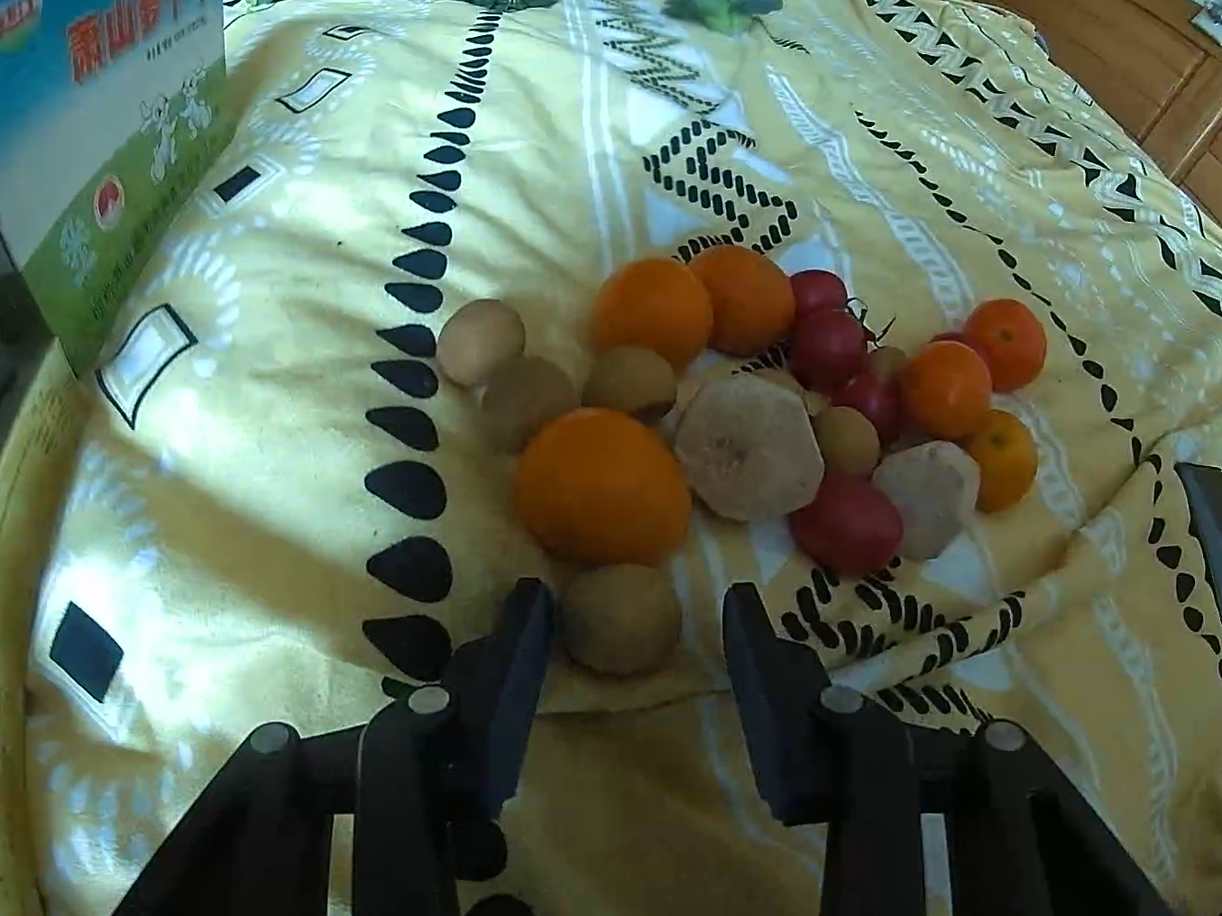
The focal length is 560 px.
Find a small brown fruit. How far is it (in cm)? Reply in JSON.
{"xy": [622, 618], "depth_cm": 10.7}
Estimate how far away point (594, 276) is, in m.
0.19
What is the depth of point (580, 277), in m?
0.18
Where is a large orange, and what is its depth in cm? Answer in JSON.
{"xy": [601, 484], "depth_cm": 11.2}
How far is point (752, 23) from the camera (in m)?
0.47
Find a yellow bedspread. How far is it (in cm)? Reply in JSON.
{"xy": [284, 397], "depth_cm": 11.3}
